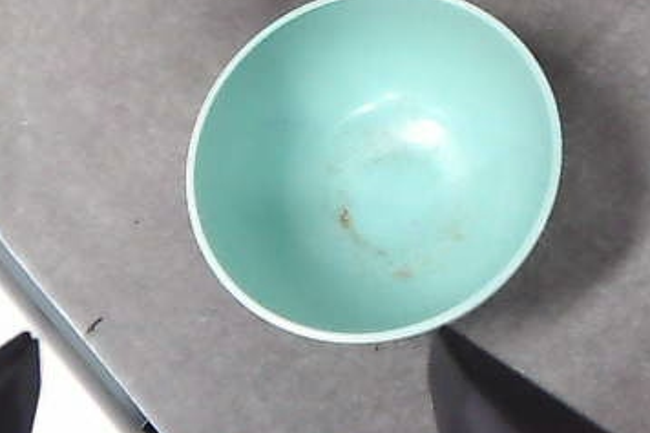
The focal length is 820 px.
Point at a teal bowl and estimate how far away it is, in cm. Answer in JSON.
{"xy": [377, 143], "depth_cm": 31.6}
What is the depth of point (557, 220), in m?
0.29
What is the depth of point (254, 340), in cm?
31.2
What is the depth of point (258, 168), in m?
0.30
